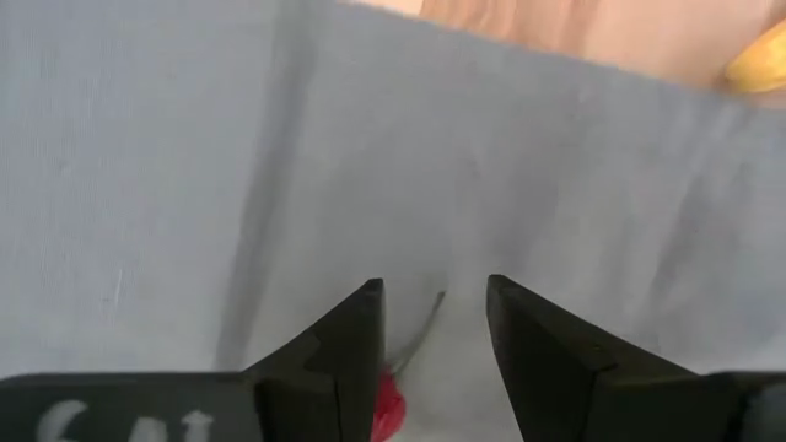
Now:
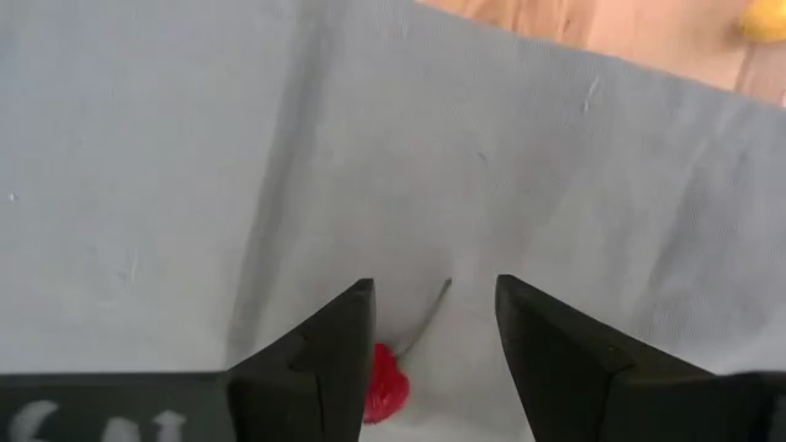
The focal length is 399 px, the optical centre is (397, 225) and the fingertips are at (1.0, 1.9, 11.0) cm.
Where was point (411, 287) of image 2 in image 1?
[405, 303]
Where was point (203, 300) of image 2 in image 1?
[191, 313]
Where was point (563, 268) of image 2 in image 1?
[559, 281]
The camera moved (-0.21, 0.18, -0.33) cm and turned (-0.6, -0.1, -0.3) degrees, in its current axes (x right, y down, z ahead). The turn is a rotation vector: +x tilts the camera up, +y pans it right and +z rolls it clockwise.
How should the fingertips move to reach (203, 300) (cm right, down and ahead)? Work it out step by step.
Same point in image 1: (191, 313)
Lens distortion: small
Without the rotation = (191, 313) rotated by (0.6, 0.1, 0.3) degrees = (192, 307)
Shift in x = 192 - 203 = -11 px
Pixels from centre = 192 - 397 = -205 px
Depth = (focal length · move right - pixels from centre · move ahead) / shift = (399 · (-0.21) - (-205) · (-0.33)) / (-11) = (-83.79 - 67.65) / (-11) = -151.44 / (-11) = 13.8 cm
Right of the camera = (x - centre x) · depth / focal length = (203 - 397) · 13.8 / 399 = -6.7 cm
Down from the camera = (y - centre y) · depth / focal length = (300 - 225) · 13.8 / 399 = 2.6 cm
From the fingertips = (right, down, depth) - fingertips = (-6.7, 2.6, 13.8) - (1.0, 1.9, 11.0) = (-7.7, 0.7, 2.8) cm
Between the fingers? no
